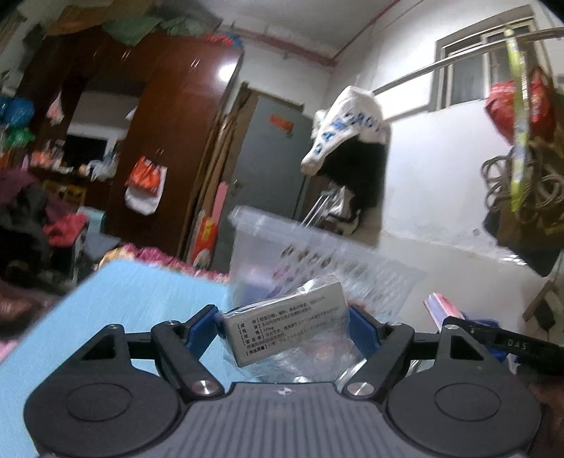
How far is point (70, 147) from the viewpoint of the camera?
76.94 inches

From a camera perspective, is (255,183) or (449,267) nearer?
(449,267)

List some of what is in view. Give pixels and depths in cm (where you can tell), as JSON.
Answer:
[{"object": "white plastic basket", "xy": [317, 254], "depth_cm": 28.9}, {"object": "clear plastic bag", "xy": [310, 356]}, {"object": "grey medicine box", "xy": [286, 324], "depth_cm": 13.1}, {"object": "light blue table", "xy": [141, 296], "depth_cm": 28.0}]

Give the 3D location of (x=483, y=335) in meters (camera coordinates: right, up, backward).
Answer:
(0.188, -0.080, -0.180)

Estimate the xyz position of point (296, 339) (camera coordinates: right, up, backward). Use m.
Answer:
(0.008, -0.045, -0.128)

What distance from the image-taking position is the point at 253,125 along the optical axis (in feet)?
8.18

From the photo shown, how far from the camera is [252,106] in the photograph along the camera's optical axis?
2.49m

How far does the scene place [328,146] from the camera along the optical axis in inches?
46.59

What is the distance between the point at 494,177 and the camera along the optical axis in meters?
0.52

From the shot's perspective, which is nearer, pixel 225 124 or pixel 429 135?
pixel 429 135

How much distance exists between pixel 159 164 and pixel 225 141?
780 mm

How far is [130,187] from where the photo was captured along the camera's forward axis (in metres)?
2.00

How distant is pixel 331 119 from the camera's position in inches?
47.84

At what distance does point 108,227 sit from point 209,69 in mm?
1745

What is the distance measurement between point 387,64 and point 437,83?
2.153ft

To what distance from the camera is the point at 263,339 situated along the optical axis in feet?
0.41

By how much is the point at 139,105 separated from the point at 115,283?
94.00 inches

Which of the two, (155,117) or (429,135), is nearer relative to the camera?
(429,135)
